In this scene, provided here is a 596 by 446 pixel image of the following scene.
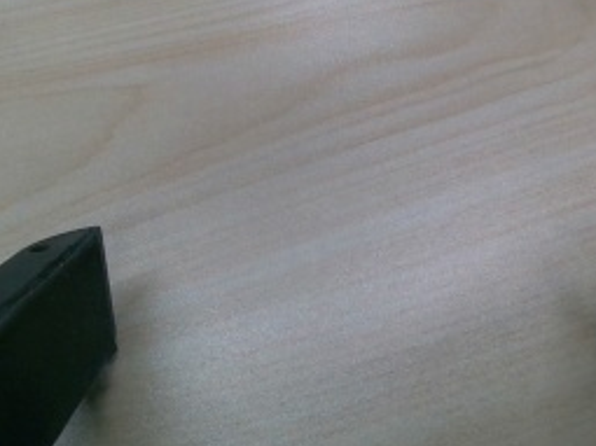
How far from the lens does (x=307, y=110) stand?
12.4 centimetres

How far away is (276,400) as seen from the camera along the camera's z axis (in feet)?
0.31

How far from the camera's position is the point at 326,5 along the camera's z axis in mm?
139

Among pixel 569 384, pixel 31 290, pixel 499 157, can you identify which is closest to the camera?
pixel 31 290

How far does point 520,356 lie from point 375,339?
28 millimetres

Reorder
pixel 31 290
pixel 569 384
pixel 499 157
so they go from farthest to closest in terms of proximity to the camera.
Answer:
1. pixel 499 157
2. pixel 569 384
3. pixel 31 290

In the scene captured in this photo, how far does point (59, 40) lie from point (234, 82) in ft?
0.16

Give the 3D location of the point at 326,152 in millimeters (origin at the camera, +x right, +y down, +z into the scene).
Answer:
(7, -16, 119)

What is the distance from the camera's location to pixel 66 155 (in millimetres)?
119

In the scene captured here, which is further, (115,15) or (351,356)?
(115,15)

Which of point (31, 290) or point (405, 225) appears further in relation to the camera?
point (405, 225)

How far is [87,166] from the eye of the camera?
11.8 centimetres

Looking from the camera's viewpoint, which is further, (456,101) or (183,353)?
(456,101)

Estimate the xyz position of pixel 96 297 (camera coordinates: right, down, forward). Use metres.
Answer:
(-0.031, 0.012, 0.079)

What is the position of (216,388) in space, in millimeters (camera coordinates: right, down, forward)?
(-15, 31, 97)

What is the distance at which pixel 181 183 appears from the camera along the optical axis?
0.12 m

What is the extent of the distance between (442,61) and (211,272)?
0.08m

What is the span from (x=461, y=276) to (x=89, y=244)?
7.2cm

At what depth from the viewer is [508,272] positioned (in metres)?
0.11

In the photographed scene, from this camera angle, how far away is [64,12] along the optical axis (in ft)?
0.45

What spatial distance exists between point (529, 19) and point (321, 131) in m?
0.07

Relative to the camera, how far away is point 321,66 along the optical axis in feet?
0.43
